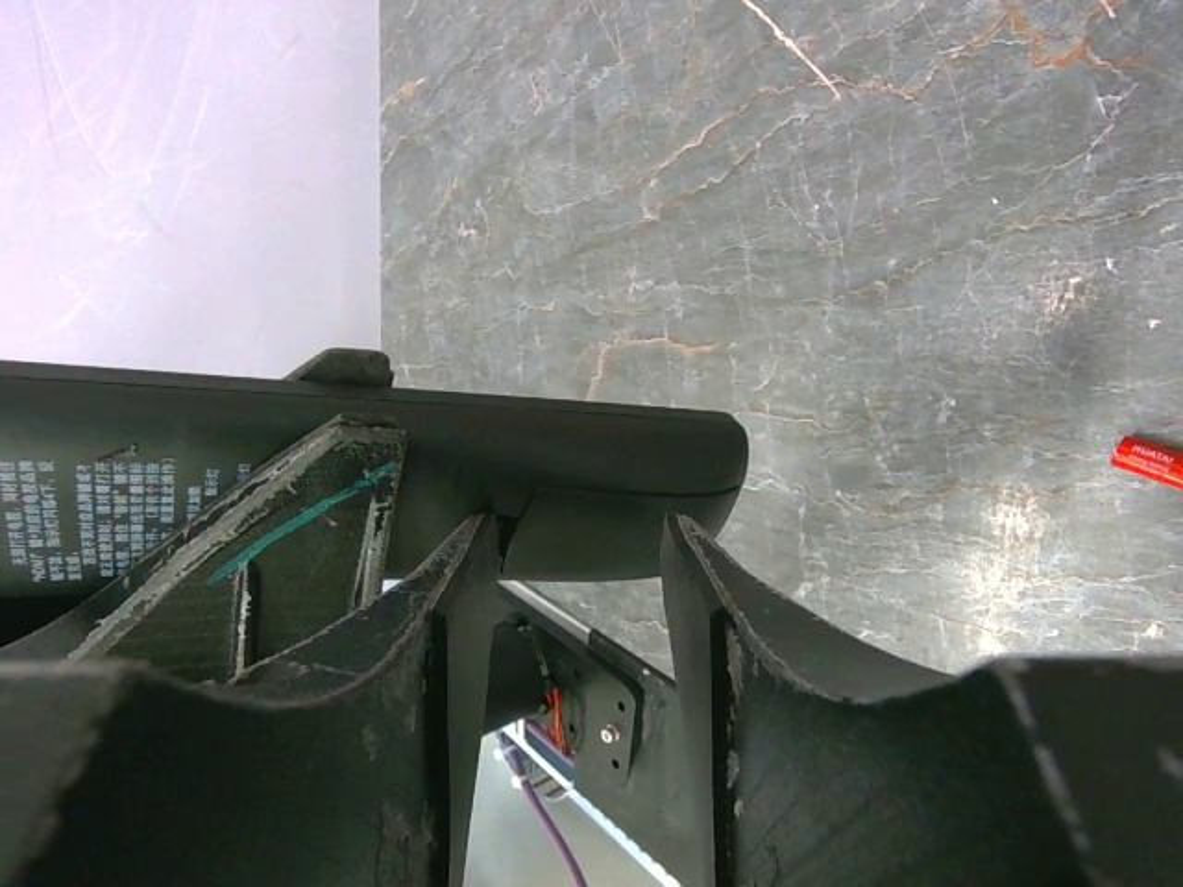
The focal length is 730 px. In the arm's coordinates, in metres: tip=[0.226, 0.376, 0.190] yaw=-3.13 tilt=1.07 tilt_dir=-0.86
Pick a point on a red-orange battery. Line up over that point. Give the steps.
Red-orange battery: at (1143, 457)
Going straight down, the gripper lands at: (617, 523)
Offset right in the picture ~ 0.060 m
Offset up in the picture ~ 0.003 m
Picture right, in the arm's axes = (cos(yaw), sin(yaw)) = (cos(-3.13), sin(-3.13)) = (-1.000, -0.012)
Picture up, in the arm's axes = (-sin(yaw), cos(yaw)) = (0.012, -1.000)
Move = offset right * picture right + offset up * picture up = 0.060 * (-1.000, -0.012) + 0.003 * (0.012, -1.000) = (-0.060, -0.004) m
Goal = tip + move = (0.226, 0.376) + (-0.060, -0.004) = (0.166, 0.372) m
Distance to move = sqrt((-0.060)**2 + (-0.004)**2) = 0.060 m
Lined up already (within 0.02 m)? 0.060 >= 0.02, so no
